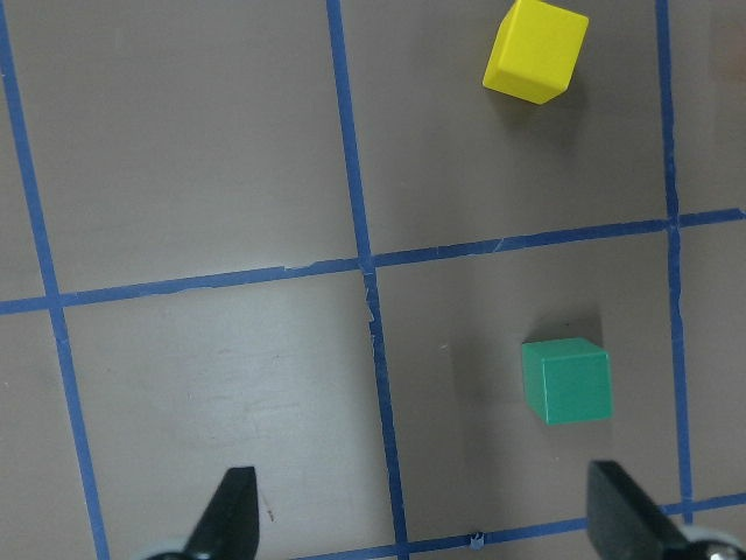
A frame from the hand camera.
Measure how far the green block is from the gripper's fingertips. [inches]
10.2 inches
